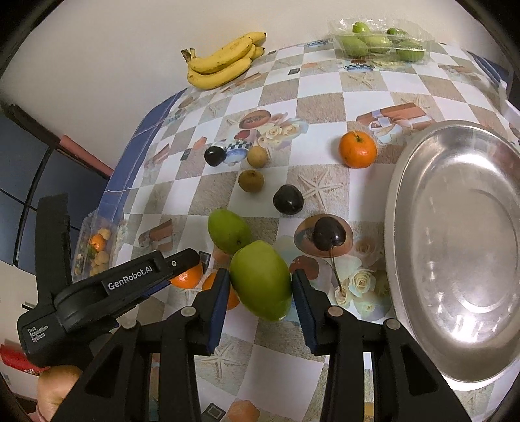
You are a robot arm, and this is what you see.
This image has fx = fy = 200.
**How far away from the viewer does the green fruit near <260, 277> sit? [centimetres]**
11.2 cm.

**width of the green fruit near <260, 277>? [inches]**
Close to 1.4 in.

